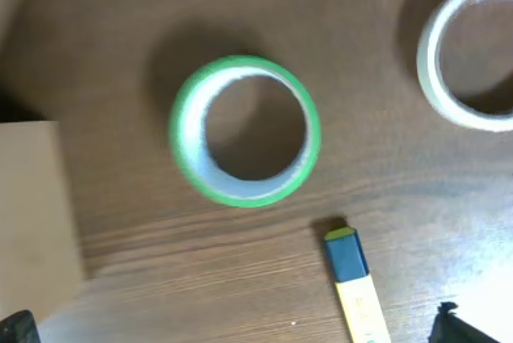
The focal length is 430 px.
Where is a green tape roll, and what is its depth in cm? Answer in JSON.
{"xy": [231, 191], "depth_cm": 27.3}
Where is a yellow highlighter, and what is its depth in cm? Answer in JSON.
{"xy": [353, 281], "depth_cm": 29.7}
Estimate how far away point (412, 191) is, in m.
0.30
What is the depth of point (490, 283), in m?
0.30
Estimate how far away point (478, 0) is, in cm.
26.9
